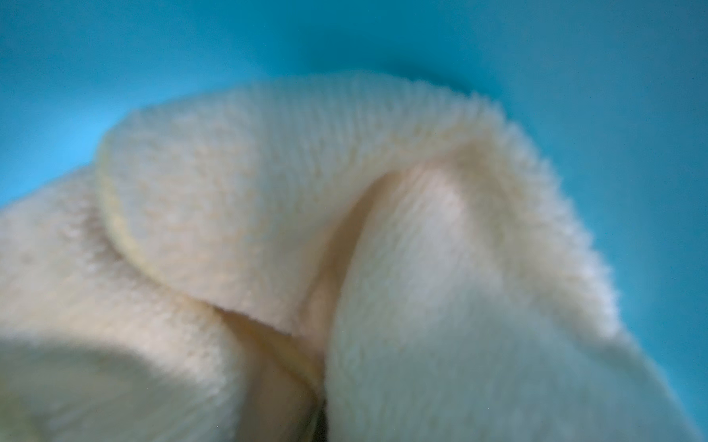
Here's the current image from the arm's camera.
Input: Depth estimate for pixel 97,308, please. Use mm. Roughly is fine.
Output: 65 millimeters
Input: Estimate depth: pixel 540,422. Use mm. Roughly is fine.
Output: 66 millimeters
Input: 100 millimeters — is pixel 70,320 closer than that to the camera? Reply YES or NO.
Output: YES
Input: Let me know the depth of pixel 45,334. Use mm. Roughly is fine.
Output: 63 millimeters
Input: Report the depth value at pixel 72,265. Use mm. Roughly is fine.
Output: 65 millimeters
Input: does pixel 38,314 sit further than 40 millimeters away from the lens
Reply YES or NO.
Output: YES
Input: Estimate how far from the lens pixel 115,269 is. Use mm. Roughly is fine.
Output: 68 millimeters
